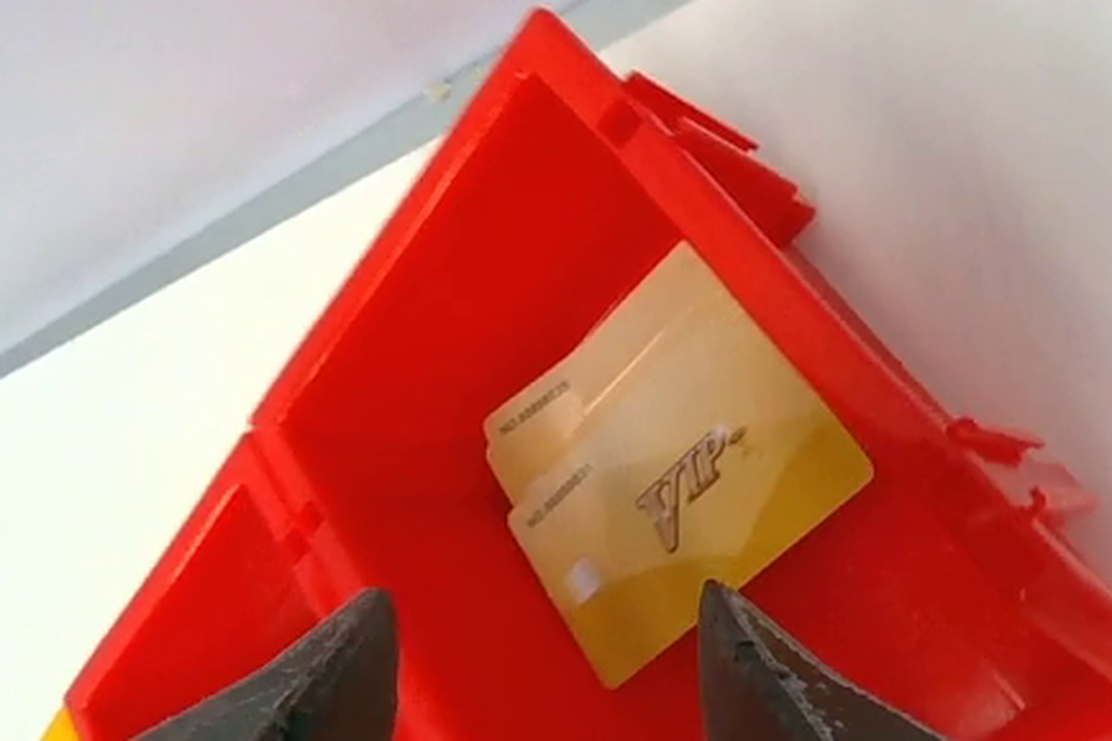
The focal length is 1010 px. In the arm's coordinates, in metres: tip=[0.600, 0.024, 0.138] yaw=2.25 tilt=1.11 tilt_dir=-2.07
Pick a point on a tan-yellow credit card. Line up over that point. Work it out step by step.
Tan-yellow credit card: pixel (708, 462)
Going straight down, the gripper lands at: (809, 598)
Error right in the picture ≈ -0.020 m
Error up in the picture ≈ 0.031 m
Picture right, in the arm's axes = (cos(yaw), sin(yaw)) = (cos(2.25), sin(2.25)) = (-0.628, 0.778)
Picture up, in the arm's axes = (-sin(yaw), cos(yaw)) = (-0.778, -0.628)
Move = error right · picture right + error up · picture up = -0.020 · (-0.628, 0.778) + 0.031 · (-0.778, -0.628) = (-0.012, -0.035) m
Target = tip + move = (0.600, 0.024) + (-0.012, -0.035) = (0.588, -0.011) m
Length of the move = √((-0.012)² + (-0.035)²) = 0.037 m
Lined up already (within 0.02 m)? 0.037 ≥ 0.02, so no
